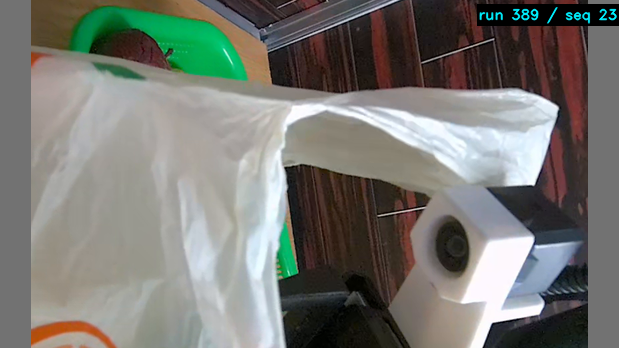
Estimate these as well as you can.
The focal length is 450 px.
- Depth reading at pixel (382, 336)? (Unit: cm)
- 19.5 centimeters
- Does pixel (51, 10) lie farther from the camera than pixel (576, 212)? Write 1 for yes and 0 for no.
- 0
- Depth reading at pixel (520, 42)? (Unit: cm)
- 74.4 centimeters
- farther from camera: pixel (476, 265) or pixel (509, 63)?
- pixel (509, 63)
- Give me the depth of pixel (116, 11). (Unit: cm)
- 36.9 centimeters
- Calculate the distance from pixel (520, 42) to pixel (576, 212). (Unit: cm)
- 25.2 centimeters
